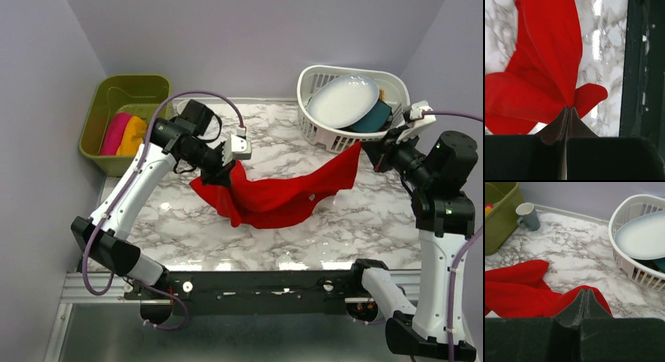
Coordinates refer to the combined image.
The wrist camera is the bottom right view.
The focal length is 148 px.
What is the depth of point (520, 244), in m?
0.705
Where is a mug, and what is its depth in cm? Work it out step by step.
Location: (528, 215)
Edges: (516, 221), (537, 214)
Span in the image = sqrt((537 - 516)^2 + (221 - 214)^2) = 22 px
Physical span: about 9.8 cm
Distance from the camera = focal length * physical span / span in the image = 148 * 9.8 / 22 = 65.9 cm
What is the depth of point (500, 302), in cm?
41.6
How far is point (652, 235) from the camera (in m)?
0.518
